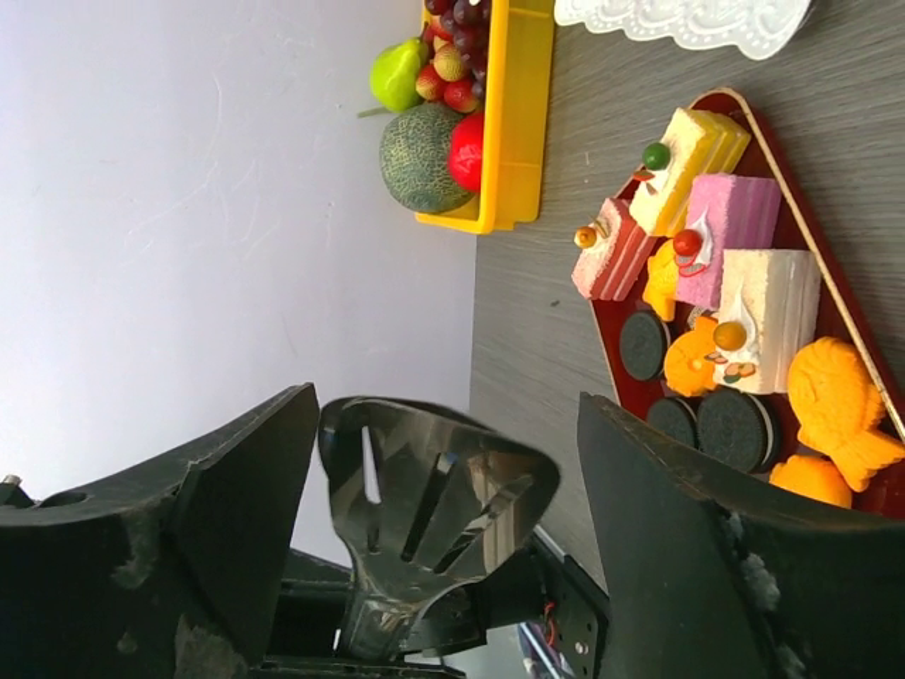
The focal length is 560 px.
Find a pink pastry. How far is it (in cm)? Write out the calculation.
Location: (733, 211)
Edges: (705, 308), (738, 176)
Size in pixels = √((738 − 705)² + (308 − 176)²) = 136 px
Physical size ≈ 6.4 cm
Depth = focal length × physical size ÷ size in pixels = 560 × 6.4 ÷ 136 = 26.4 cm
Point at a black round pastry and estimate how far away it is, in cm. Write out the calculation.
Location: (740, 434)
Edges: (698, 409), (778, 449)
Size in pixels = √((778 − 698)² + (449 − 409)²) = 89 px
Physical size ≈ 4.6 cm
Depth = focal length × physical size ÷ size in pixels = 560 × 4.6 ÷ 89 = 28.9 cm
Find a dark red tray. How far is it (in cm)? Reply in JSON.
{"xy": [840, 317], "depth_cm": 24.0}
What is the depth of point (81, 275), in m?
0.62
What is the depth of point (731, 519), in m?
0.07
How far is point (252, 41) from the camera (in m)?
0.63
